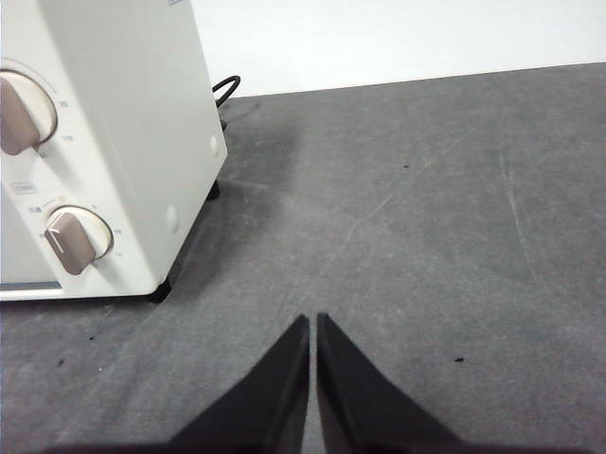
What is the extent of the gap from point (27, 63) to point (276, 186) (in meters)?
0.265

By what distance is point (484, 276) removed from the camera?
0.977 ft

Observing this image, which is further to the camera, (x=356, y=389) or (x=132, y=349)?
(x=132, y=349)

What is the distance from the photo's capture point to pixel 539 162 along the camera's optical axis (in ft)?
1.388

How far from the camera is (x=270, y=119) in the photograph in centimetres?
60.6

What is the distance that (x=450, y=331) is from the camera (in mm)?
262

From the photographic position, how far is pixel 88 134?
0.703 ft

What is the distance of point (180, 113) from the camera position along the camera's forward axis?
12.72 inches

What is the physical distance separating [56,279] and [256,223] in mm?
162

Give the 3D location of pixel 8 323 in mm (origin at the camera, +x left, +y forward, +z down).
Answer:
(218, 309, 71)

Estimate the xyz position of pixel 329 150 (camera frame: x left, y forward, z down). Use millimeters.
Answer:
(-23, 500, -88)

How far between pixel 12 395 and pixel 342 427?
263 millimetres

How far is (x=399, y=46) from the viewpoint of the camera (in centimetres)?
65.1

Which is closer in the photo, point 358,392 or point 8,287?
point 358,392

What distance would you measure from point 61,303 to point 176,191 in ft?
0.407

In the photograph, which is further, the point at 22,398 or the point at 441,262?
the point at 441,262

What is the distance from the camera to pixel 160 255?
0.279m

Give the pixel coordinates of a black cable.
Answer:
(229,90)
